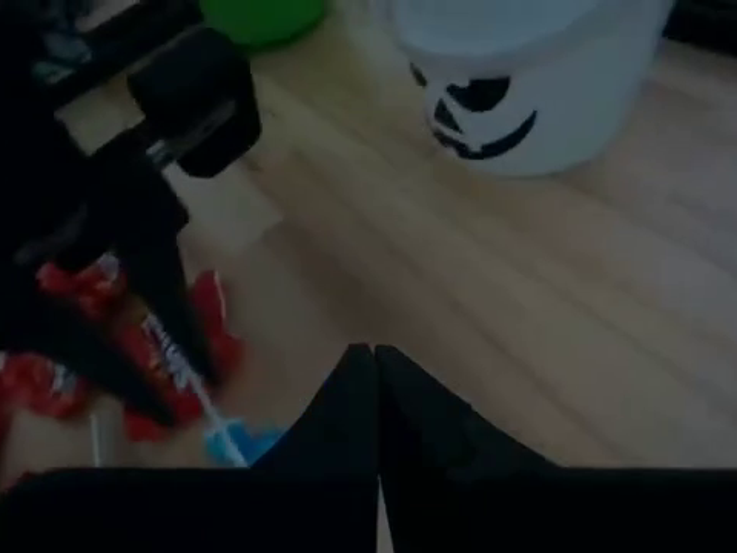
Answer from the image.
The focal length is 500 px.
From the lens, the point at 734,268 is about 227 millimeters away.
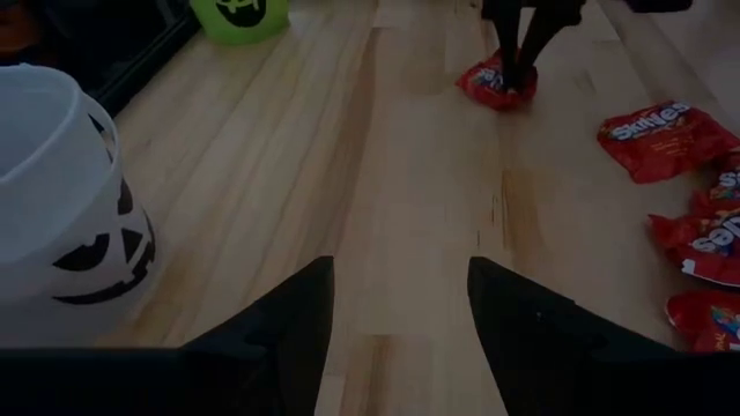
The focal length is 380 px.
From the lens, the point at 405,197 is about 277 millimeters away.
